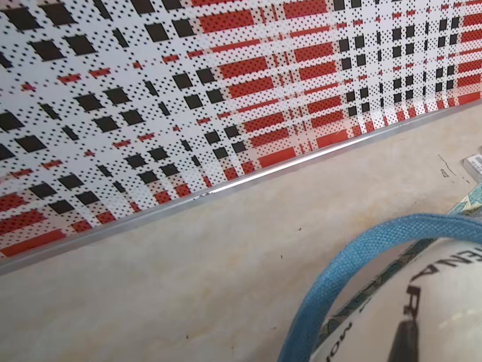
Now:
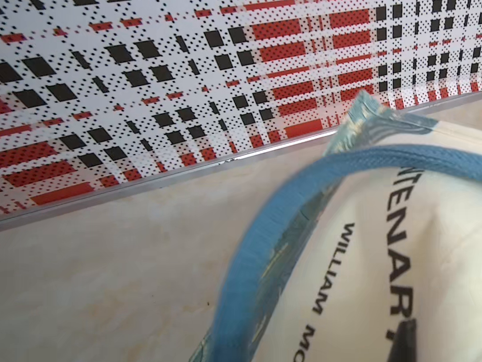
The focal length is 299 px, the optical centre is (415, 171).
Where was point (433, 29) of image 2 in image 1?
[396, 55]
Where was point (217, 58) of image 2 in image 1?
[186, 99]
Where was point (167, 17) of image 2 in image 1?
[135, 65]
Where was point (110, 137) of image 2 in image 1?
[81, 182]
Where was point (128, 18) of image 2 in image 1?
[97, 69]
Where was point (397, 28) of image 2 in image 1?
[361, 57]
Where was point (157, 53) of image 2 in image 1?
[126, 99]
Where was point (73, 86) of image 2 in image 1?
[42, 137]
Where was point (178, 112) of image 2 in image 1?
[150, 152]
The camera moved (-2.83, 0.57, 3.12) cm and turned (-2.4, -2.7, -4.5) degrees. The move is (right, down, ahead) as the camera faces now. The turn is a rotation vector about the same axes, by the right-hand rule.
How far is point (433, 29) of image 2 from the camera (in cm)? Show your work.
In image 1: (396, 55)
Lens distortion: small, but non-square pixels can throw off triangulation
Depth ≈ 58.2 cm
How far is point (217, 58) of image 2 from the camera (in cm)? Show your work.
In image 1: (186, 99)
Lens distortion: small, but non-square pixels can throw off triangulation
Depth ≈ 45.4 cm
